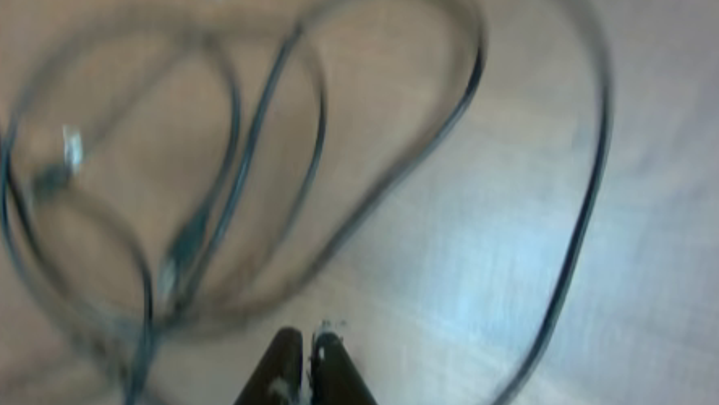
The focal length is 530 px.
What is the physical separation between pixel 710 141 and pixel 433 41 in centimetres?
15.2

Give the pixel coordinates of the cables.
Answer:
(603,122)

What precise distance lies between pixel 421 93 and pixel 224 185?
11.9 cm

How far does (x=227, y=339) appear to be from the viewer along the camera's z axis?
0.275 metres

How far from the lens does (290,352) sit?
8.1 centimetres

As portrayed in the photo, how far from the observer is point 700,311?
27.7 centimetres

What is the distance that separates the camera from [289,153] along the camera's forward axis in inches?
11.22

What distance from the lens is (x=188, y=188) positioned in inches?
11.14

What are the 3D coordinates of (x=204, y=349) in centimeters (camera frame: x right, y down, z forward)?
(-8.2, 7.7, 27.5)

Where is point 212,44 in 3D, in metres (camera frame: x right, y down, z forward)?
(-0.084, -0.091, 0.291)

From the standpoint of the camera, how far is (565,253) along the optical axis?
280 millimetres

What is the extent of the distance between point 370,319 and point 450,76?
0.450ft

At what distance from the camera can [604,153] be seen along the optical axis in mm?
285

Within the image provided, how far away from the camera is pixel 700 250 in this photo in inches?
11.04

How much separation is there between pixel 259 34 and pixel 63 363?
21.0 cm
